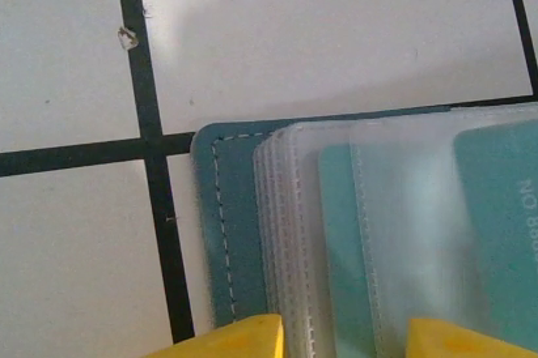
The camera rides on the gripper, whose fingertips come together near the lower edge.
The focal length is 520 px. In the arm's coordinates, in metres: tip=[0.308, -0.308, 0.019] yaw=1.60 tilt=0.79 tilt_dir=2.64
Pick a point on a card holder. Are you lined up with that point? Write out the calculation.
Card holder: at (231, 230)
Spot straight below the gripper: (343, 342)
Gap right in the image ~ -0.020 m
Gap up in the image ~ 0.021 m
Image right, in the arm's axes = (cos(yaw), sin(yaw)) = (cos(1.60), sin(1.60)) = (-0.029, 1.000)
Image up, in the arm's axes = (-sin(yaw), cos(yaw)) = (-1.000, -0.029)
Move = gap right * image right + gap up * image up = -0.020 * (-0.029, 1.000) + 0.021 * (-1.000, -0.029) = (-0.020, -0.021) m
Goal = tip + move = (0.308, -0.308) + (-0.020, -0.021) = (0.288, -0.329) m
Distance to move = sqrt((-0.020)**2 + (-0.021)**2) = 0.029 m
Lined up (within 0.02 m)? 0.029 >= 0.02, so no
